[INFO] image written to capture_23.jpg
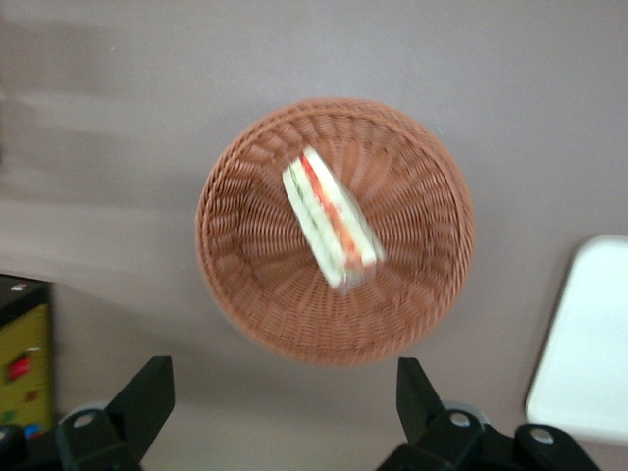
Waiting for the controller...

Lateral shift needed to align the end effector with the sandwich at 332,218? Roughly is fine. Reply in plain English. Close to 27 mm right.
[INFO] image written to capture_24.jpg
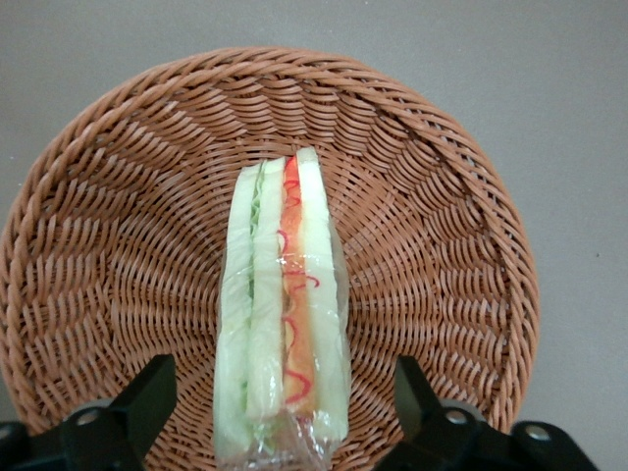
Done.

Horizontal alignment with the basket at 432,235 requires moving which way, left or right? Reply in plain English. Looks like right.
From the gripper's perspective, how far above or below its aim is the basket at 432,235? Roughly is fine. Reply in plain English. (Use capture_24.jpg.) About 42 mm up.
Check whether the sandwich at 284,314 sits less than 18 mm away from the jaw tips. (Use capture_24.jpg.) no
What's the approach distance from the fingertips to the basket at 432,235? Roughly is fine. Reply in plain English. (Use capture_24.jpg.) Looks like 81 mm.
